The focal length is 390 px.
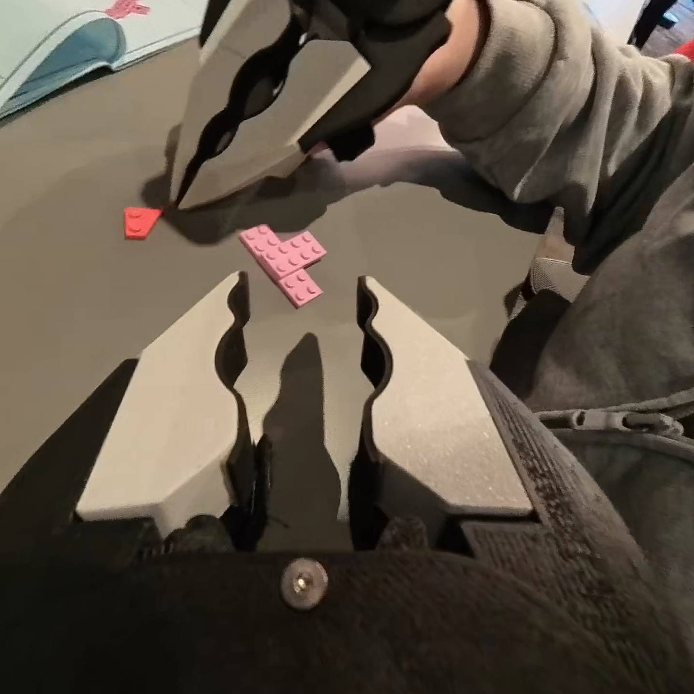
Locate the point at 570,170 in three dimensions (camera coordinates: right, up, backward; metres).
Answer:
(0.142, 0.116, -0.261)

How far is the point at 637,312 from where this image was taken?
0.18 meters

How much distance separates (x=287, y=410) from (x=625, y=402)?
133 millimetres

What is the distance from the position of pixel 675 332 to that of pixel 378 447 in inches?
5.71

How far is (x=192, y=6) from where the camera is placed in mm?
250

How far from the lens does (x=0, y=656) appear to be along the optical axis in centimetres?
4.5

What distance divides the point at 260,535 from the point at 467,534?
0.10 metres

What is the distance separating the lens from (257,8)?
0.14 meters

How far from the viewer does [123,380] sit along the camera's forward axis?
3.25 inches

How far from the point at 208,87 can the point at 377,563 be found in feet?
0.59

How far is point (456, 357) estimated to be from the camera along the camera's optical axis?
0.10 m

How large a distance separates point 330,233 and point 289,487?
134 millimetres

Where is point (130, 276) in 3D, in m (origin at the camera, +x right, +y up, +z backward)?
(-0.094, 0.031, -0.156)

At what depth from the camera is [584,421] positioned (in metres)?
0.17

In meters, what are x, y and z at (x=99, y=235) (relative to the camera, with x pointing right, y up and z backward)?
(-0.109, 0.049, -0.156)

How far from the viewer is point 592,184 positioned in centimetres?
26.4

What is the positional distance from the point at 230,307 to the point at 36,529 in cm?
6.9

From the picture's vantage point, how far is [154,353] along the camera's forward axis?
9.1 cm
